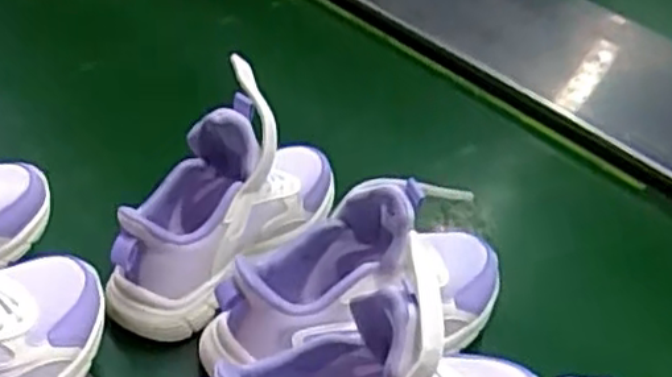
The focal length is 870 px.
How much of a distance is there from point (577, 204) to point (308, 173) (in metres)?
0.295

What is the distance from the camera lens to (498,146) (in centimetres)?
91.7

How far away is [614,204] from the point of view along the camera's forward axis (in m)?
0.886

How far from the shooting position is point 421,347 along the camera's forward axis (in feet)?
1.667

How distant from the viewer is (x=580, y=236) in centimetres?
86.3

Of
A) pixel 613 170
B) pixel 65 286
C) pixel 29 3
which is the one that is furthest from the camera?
pixel 29 3

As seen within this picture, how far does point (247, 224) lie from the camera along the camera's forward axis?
0.673 metres

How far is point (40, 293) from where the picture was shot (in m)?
0.567

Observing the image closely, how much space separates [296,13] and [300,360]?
592mm

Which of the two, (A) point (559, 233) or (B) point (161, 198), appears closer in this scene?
(B) point (161, 198)

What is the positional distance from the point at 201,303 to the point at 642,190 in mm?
494

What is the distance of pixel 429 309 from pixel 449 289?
6.36 inches

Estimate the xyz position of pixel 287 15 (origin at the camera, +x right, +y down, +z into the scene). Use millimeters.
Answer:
(-60, -209, 1058)

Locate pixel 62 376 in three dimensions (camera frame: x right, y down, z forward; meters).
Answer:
(-0.180, 0.124, 0.556)

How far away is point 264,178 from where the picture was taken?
0.673 meters

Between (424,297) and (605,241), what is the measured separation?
0.387m

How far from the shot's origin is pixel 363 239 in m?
0.645

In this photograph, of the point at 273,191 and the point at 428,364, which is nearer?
the point at 428,364

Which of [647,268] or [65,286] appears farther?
[647,268]

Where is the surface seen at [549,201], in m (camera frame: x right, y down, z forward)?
(0.206, 0.013, 0.891)

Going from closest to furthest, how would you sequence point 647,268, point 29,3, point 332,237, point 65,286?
1. point 65,286
2. point 332,237
3. point 647,268
4. point 29,3

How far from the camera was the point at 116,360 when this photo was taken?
62.2 centimetres

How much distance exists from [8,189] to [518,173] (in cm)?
50.5
